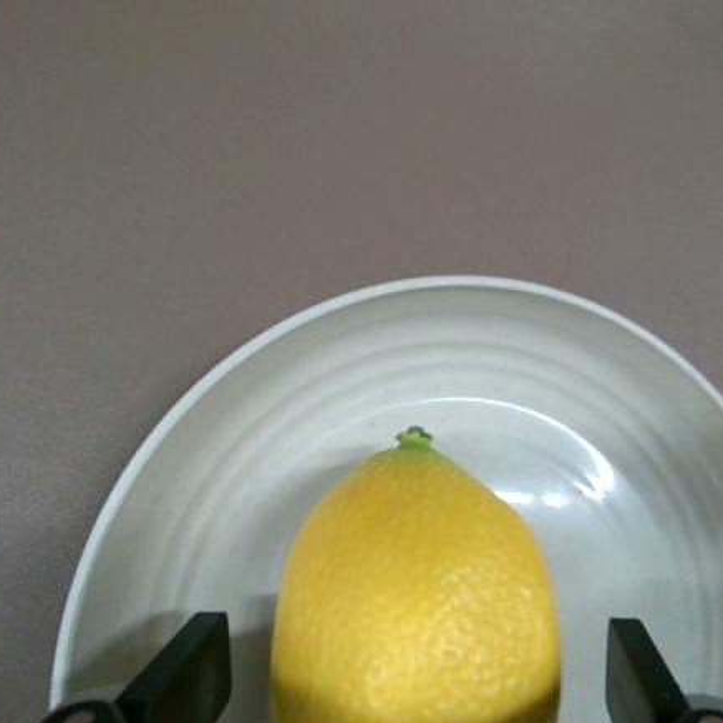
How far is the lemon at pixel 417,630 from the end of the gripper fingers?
The lemon at pixel 417,630 is 54 mm away.
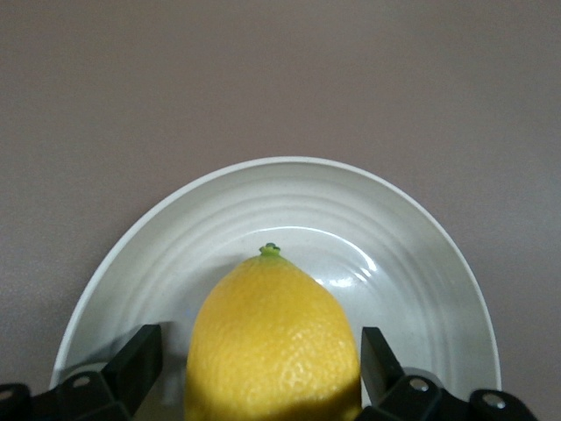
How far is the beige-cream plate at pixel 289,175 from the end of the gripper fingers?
The beige-cream plate at pixel 289,175 is 82 mm away.
